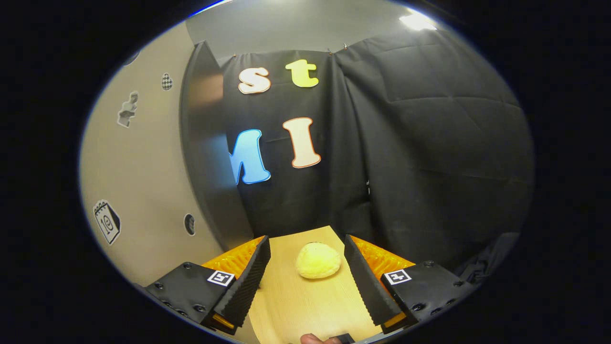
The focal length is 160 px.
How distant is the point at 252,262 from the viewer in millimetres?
95

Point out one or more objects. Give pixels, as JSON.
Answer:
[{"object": "table", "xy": [296, 306]}, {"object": "yellow coaster", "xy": [318, 260]}]

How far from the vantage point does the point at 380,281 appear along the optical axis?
62mm

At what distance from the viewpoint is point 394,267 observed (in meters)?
0.07
